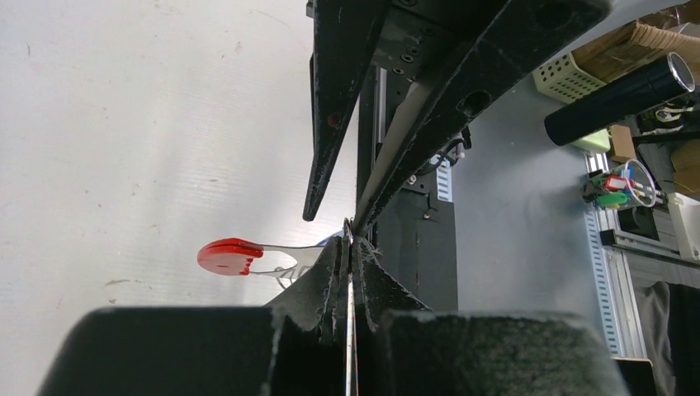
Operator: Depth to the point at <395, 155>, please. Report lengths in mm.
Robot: 133
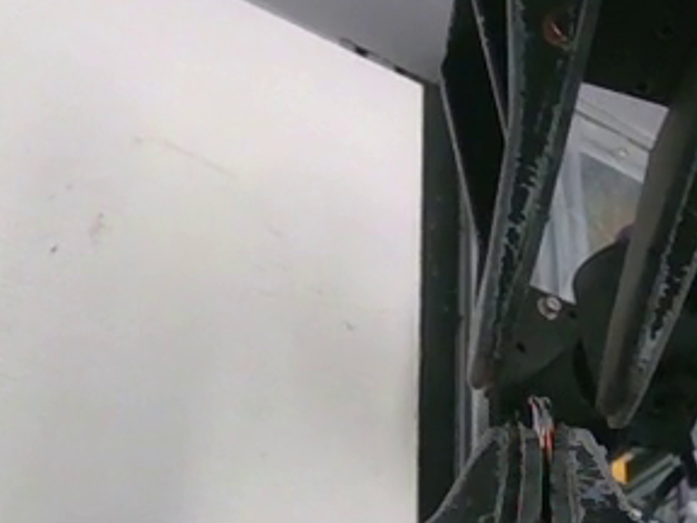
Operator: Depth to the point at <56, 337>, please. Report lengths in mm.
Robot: 466
